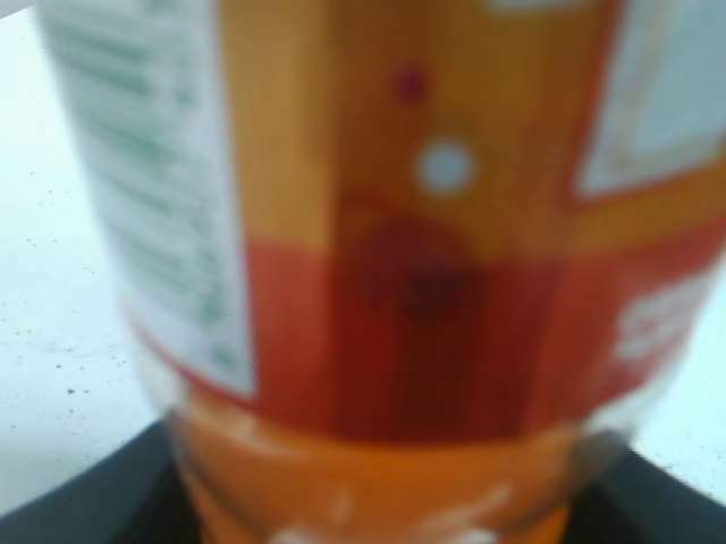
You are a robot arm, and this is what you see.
Could you work out the distance between the point at <103, 423> and the point at <82, 192> in centimetres?

12.0cm

What depth does the camera see the point at <82, 192> at in centimetres?

23.1cm

Length of the straight line joining the point at <91, 275> and the point at <31, 410> in centimetres?

5.5cm

The point at <114, 289> — depth in centimetres?

18.6cm

Along the viewing direction, how far away is the point at <128, 358> in centimetres?

16.3cm

